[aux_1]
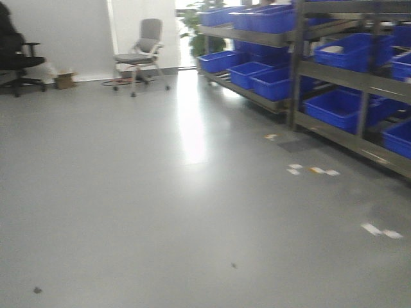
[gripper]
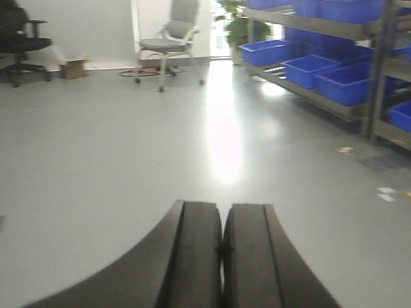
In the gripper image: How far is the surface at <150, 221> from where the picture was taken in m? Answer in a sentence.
I'd say 1.70 m.
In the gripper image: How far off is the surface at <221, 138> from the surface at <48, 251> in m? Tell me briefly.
Roughly 1.32 m in a straight line.
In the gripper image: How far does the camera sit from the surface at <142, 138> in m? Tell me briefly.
Around 2.56 m.
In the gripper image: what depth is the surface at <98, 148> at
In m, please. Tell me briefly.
Roughly 2.41 m.
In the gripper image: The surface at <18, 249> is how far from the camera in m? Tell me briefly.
Maybe 1.54 m.
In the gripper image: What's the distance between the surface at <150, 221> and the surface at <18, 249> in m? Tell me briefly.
Looks like 0.52 m.
